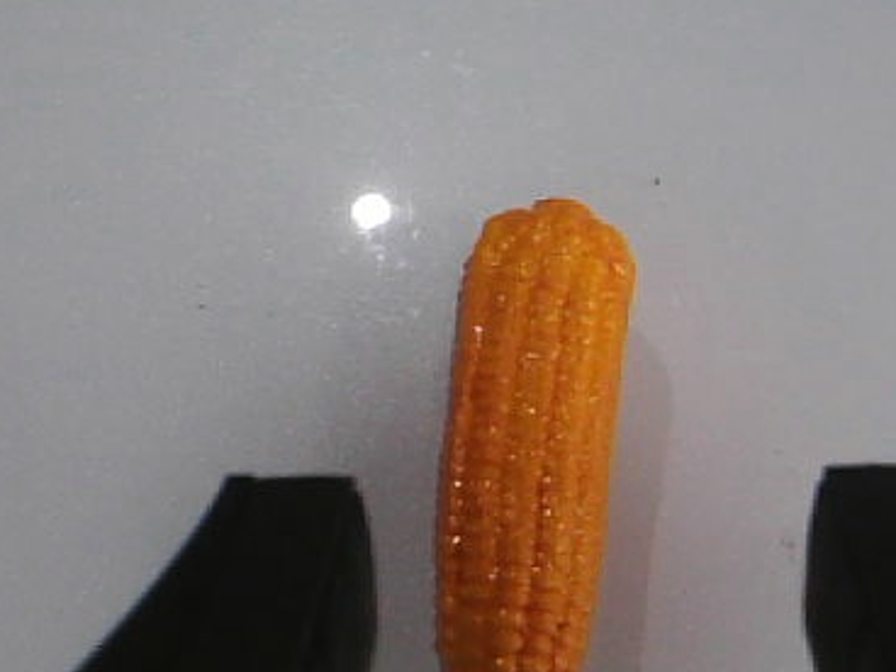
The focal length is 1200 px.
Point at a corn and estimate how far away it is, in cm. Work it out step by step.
Position in the image: (551, 273)
Endpoints: (443, 469), (608, 487)
Apparent size = sqrt((608 - 443)**2 + (487 - 469)**2) = 166 px
Real size ~ 4.1 cm
Distance = focal length * real size / apparent size = 1200 * 4.1 / 166 = 29.6 cm
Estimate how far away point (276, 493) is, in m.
0.107
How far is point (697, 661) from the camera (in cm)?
29.9
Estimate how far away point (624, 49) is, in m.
0.392
